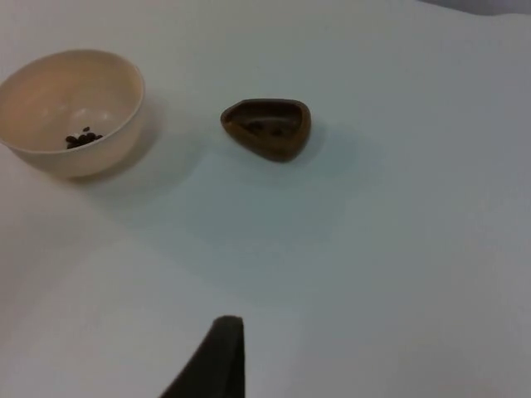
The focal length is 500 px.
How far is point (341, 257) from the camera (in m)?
0.436
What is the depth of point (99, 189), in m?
0.495
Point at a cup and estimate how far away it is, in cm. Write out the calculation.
Position in the image: (268, 128)
Endpoints: (226, 130), (310, 130)
Apparent span = 310 − 226 = 84 px
True span ≈ 8.6 cm
Distance from the camera = focal length × true span ÷ apparent span = 500 × 8.6 ÷ 84 = 51.2 cm
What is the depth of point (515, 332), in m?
0.389
